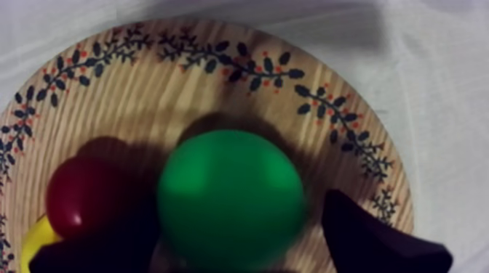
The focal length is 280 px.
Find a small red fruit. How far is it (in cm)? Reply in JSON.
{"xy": [80, 197], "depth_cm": 10.1}
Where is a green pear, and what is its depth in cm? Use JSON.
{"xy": [231, 197], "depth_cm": 10.0}
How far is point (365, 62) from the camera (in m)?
0.14
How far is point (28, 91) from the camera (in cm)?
12.1
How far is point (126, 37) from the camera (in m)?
0.12
